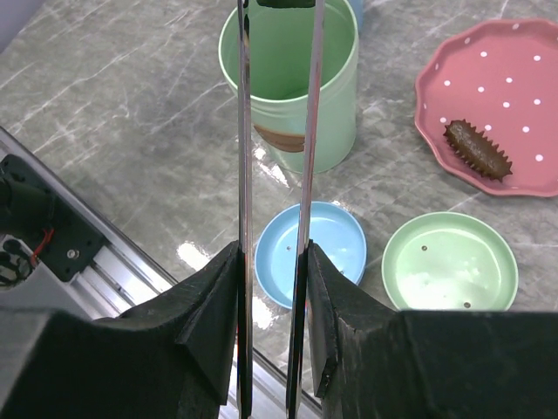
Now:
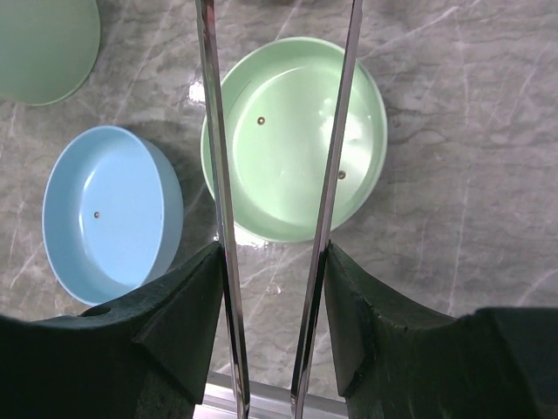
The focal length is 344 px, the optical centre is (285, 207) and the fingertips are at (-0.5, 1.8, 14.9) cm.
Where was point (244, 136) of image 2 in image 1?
[409, 251]
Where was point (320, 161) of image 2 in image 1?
[454, 291]
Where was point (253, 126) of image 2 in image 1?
[418, 248]
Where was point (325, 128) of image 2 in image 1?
[465, 273]
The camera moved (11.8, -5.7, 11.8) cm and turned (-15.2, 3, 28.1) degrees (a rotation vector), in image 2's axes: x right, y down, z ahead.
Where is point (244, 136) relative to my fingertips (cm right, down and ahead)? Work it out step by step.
In image 1: (409, 251)
Lens distortion: small
With the camera's turn undone = (409, 251) rotated by (15.2, -3, -28.1) degrees = (376, 103)
Disparity in x = 376 - 244 = 132 px
Pixels from centre = 376 - 285 = 91 px
Depth = (focal length × move right - pixels from centre × move ahead) / disparity = (344 × 11.8 - 91 × 11.8) / 132 = (4059.2 - 1073.8) / 132 = 2985.4 / 132 = 22.6 cm
Right of the camera = (x - centre x) × depth / focal length = (244 - 285) × 22.6 / 344 = -2.7 cm
Down from the camera = (y - centre y) × depth / focal length = (136 - 207) × 22.6 / 344 = -4.7 cm
Offset = (right, down, depth) - fingertips = (-2.7, -4.7, 22.6) - (-0.5, 1.8, 14.9) = (-2.2, -6.5, 7.7) cm
Between the fingers? no
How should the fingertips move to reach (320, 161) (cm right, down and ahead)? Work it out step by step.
In image 1: (454, 291)
Lens distortion: small
With the camera's turn undone = (454, 291) rotated by (15.2, -3, -28.1) degrees = (430, 118)
Disparity in x = 430 - 320 = 110 px
Pixels from centre = 430 - 285 = 145 px
Depth = (focal length × move right - pixels from centre × move ahead) / disparity = (344 × 11.8 - 145 × 11.8) / 110 = (4059.2 - 1711) / 110 = 2348.2 / 110 = 21.3 cm
Right of the camera = (x - centre x) × depth / focal length = (320 - 285) × 21.3 / 344 = 2.2 cm
Down from the camera = (y - centre y) × depth / focal length = (161 - 207) × 21.3 / 344 = -2.8 cm
Offset = (right, down, depth) - fingertips = (2.2, -2.8, 21.3) - (-0.5, 1.8, 14.9) = (2.7, -4.6, 6.4) cm
Between the fingers? no
